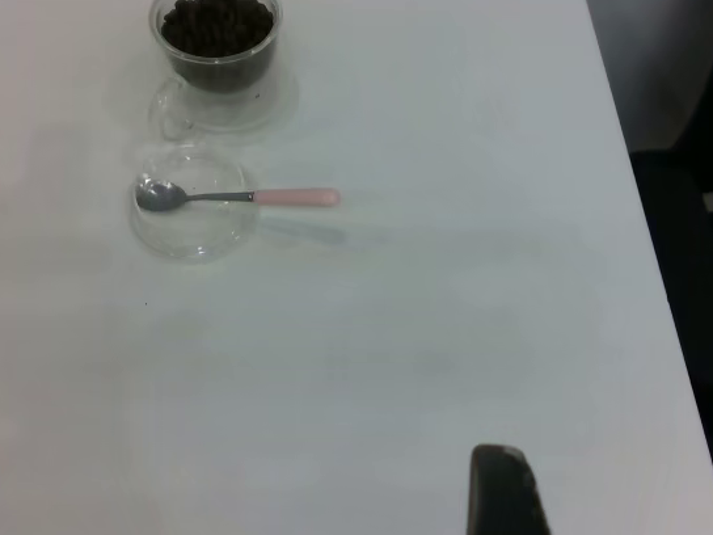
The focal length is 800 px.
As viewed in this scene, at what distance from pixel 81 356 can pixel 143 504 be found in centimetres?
10.0

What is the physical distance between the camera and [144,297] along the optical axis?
1.657ft

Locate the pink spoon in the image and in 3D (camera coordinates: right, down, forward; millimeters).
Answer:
(241,198), at (-78, -47, 541)

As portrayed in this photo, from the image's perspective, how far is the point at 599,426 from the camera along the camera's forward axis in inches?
18.93

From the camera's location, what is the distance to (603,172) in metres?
0.574

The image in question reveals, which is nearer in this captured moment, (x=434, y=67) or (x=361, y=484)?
(x=361, y=484)

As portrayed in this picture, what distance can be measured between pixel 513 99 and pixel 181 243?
269 mm

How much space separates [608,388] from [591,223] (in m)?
0.121

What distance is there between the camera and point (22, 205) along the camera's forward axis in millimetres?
530

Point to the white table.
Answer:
[366,342]

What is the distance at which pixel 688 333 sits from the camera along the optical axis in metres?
0.691

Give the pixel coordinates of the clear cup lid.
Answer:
(192, 218)

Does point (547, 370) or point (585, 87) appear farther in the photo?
point (585, 87)

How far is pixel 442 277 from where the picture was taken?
1.723 ft

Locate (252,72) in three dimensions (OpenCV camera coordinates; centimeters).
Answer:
(-7.2, -13.5, 55.5)

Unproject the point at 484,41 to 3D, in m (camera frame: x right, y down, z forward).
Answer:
(0.100, -0.177, 0.631)

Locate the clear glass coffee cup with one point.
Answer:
(215, 43)

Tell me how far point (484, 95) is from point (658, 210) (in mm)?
253

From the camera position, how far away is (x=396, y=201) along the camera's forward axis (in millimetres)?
553

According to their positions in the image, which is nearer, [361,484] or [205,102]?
[361,484]

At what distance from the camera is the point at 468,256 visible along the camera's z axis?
0.534 metres
